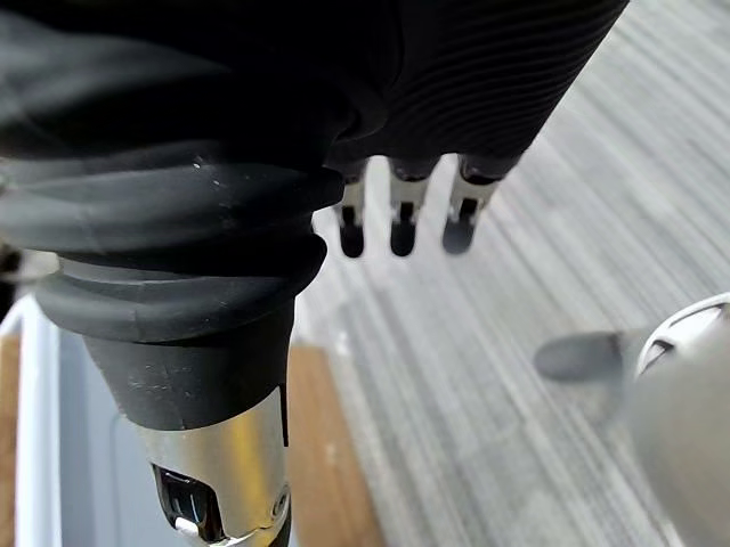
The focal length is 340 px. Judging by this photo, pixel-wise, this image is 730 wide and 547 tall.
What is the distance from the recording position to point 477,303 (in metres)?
0.589

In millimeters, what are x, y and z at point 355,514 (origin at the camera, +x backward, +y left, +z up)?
(-625, 1, -409)

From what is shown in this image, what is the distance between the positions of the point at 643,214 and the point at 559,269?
12.9cm

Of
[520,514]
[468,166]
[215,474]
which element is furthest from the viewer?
[520,514]

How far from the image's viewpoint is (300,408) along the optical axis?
678mm

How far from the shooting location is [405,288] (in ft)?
2.187

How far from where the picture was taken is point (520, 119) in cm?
7.9

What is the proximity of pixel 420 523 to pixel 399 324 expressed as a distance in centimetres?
33.1

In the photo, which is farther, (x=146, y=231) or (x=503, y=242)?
(x=503, y=242)

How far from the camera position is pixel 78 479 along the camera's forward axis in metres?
0.341

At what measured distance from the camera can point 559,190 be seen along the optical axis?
0.558 meters

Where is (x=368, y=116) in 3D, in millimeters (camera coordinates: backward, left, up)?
(-61, -2, 30)

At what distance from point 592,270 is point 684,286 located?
104 millimetres

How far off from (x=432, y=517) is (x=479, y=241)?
466 millimetres

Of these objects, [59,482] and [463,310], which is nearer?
[59,482]

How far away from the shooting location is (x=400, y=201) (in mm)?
139

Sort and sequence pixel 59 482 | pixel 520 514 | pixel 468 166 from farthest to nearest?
pixel 520 514 → pixel 59 482 → pixel 468 166

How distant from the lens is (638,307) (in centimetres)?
46.7

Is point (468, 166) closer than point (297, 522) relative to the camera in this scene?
Yes

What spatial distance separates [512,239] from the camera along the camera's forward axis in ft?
1.902

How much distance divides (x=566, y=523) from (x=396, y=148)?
586 millimetres

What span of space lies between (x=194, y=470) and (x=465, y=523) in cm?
59.8

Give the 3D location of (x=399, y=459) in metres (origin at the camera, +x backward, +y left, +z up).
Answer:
(-0.608, -0.077, -0.302)
